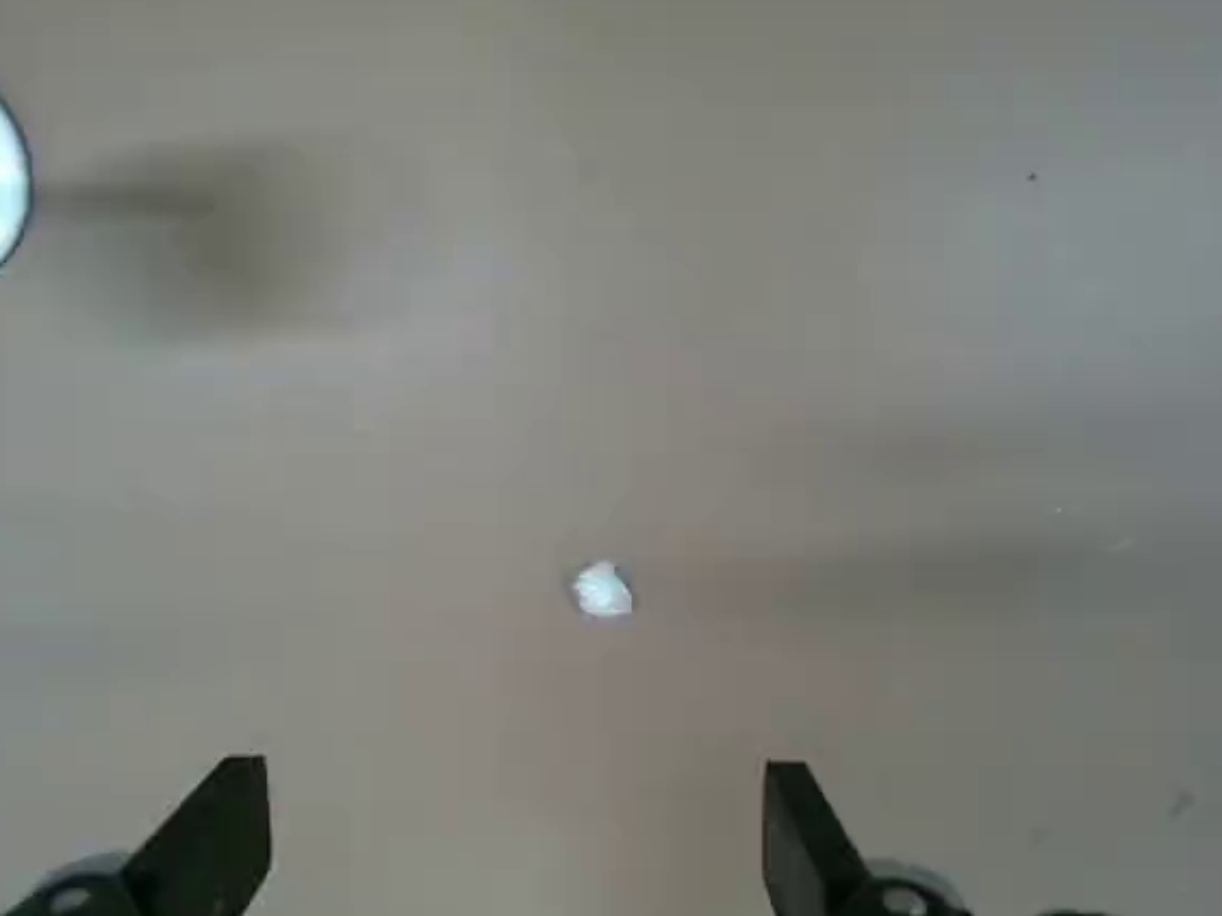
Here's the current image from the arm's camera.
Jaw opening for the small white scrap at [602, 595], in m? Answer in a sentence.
A gripper closing on the small white scrap at [602, 595] needs an opening of about 0.039 m.
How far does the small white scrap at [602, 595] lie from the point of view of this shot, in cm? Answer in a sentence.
Along the camera's viewing axis, the small white scrap at [602, 595] is 52.2 cm out.
